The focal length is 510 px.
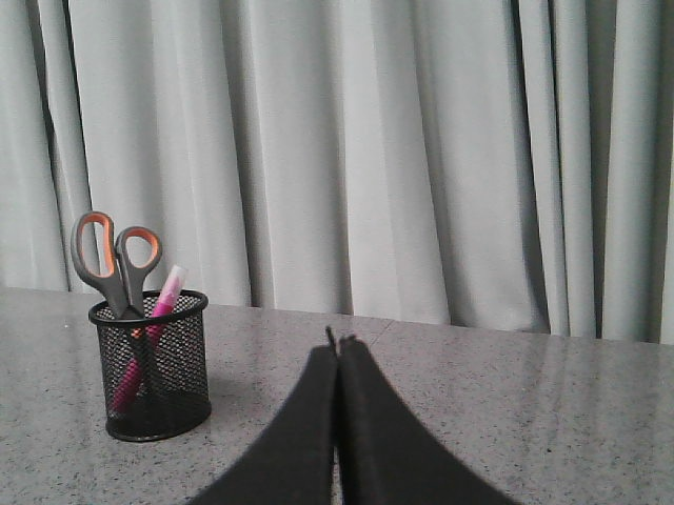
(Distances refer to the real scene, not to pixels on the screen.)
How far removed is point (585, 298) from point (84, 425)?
53.6 cm

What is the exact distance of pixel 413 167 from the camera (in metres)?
0.64

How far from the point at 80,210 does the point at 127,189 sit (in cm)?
10.2

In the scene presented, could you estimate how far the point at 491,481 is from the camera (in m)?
0.33

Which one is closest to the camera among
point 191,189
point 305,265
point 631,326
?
point 631,326

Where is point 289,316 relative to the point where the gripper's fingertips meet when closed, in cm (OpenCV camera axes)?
(-7.1, 6.9, 58.0)

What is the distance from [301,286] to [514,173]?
317mm

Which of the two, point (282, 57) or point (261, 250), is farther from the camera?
point (261, 250)

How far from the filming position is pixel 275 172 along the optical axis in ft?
2.28

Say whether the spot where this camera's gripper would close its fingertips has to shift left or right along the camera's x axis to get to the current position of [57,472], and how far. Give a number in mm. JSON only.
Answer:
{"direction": "left", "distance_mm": 193}

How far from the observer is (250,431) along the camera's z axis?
1.310 ft

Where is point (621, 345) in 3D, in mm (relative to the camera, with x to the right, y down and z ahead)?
(304, 113, 563)

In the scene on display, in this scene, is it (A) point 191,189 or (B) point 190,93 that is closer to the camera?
(B) point 190,93

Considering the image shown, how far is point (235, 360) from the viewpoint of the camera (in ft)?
1.79

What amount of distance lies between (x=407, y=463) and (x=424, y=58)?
643 millimetres

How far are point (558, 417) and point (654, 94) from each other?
1.255ft

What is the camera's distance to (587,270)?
609 mm

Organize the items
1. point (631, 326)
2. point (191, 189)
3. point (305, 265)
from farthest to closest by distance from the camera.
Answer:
point (191, 189) → point (305, 265) → point (631, 326)

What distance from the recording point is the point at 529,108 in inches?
23.86

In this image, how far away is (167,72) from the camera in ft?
2.54

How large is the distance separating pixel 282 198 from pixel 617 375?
0.44 meters

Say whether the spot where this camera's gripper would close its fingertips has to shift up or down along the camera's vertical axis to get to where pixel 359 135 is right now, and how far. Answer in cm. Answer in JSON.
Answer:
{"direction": "up", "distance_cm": 16.7}

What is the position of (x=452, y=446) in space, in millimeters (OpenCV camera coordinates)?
(80, 147, 373)

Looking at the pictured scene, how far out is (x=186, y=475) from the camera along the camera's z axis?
0.35 meters

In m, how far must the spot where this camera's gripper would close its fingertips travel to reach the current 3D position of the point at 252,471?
0.05

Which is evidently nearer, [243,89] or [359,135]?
[359,135]

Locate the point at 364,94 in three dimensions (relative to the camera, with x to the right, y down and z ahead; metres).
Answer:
(0.030, -0.183, 0.639)
